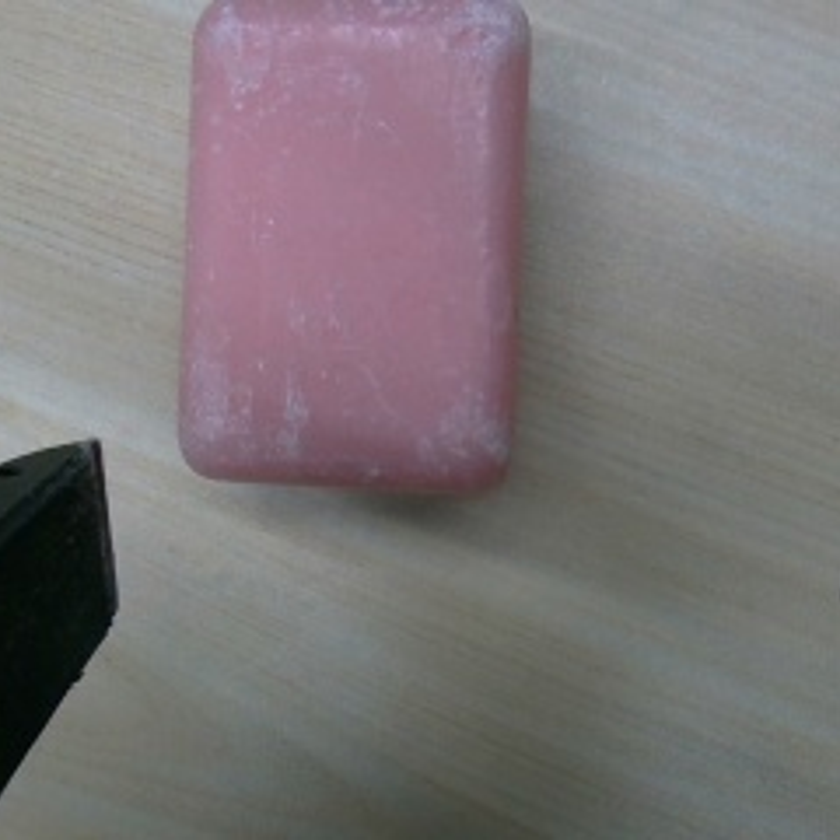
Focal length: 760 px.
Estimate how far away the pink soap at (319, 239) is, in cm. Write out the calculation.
Physical size ≈ 5.0 cm
Edges: (190, 234), (519, 248)
Apparent size = sqrt((519 - 190)^2 + (248 - 234)^2) = 329 px
Distance from the camera = focal length * physical size / apparent size = 760 * 5.0 / 329 = 11.6 cm
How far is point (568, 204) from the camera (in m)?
0.140
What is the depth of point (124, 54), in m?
0.149
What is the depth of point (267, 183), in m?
0.114
